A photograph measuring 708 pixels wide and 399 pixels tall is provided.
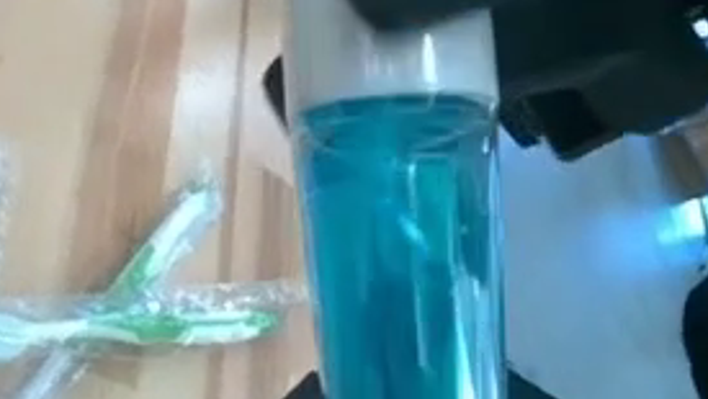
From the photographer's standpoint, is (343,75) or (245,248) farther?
(245,248)

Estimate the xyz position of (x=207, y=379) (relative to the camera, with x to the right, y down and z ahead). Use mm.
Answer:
(-59, 73, 331)

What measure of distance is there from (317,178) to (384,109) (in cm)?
1.0

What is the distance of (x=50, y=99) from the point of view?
1.022ft

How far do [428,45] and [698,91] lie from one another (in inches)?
2.88

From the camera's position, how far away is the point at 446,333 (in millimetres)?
82

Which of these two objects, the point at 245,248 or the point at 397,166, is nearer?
the point at 397,166

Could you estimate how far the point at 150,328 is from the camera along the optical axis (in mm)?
293

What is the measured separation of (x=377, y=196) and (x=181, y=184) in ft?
0.947

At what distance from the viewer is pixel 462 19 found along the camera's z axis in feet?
0.283

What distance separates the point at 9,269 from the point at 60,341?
0.034 m

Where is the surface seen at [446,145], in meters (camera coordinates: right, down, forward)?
(0.009, -0.005, 0.084)

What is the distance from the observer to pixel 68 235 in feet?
0.974

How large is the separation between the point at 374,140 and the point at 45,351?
8.53 inches

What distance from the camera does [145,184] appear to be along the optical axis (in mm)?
341

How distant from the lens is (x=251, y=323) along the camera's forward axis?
1.175ft

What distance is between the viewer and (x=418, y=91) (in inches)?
3.30

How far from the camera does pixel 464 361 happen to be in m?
0.082

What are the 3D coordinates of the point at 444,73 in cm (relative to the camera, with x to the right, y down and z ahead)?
(0.9, -1.2, 8.5)
